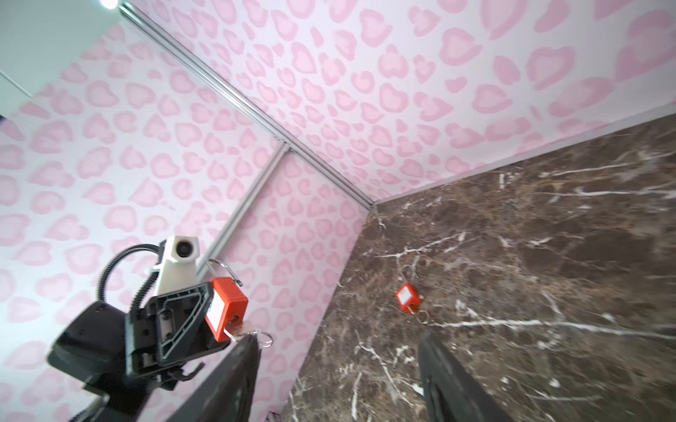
> I want to know how far the spot at pixel (292, 273) is from the camera. [inches] Format: JSON
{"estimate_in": 32.2}
> Where along the depth axis is the spot at pixel (576, 261), counting from the camera (inches)? Format: JSON
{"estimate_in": 12.1}
> How much further from the camera does the spot at pixel (451, 306) appear to be than the spot at pixel (90, 308) (inches)? Format: JSON
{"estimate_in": 5.5}
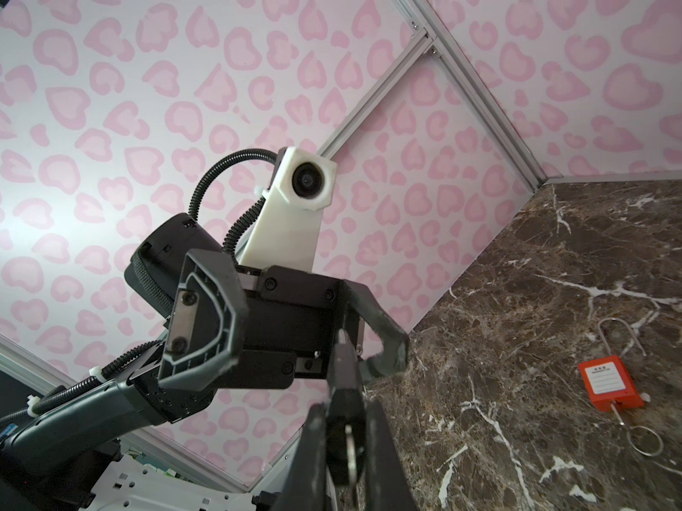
> I want to know how far the spot at pixel (663, 159) is from the camera. [inches] Format: JSON
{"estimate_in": 17.3}
> Where along the depth axis is the spot at pixel (382, 424), counting from the camera (inches)? Format: JSON
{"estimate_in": 3.1}
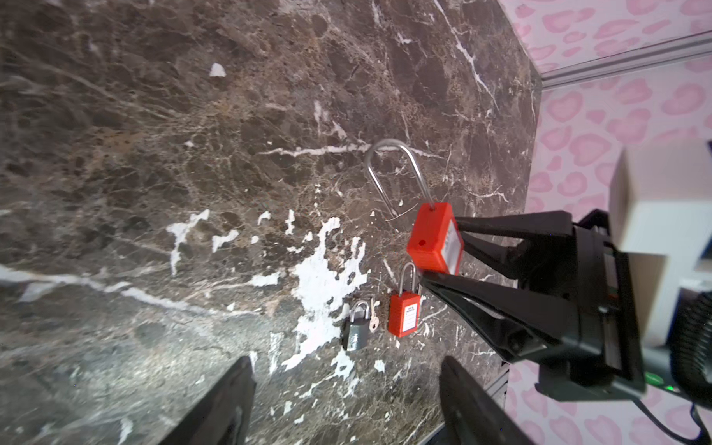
> I want to know how far the spot at pixel (269, 203) is from the camera. [inches] Format: JSON
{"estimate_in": 8.4}
> Where along the depth axis is the spot at pixel (285, 69), counting from the camera (inches)? Format: JSON
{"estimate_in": 8.3}
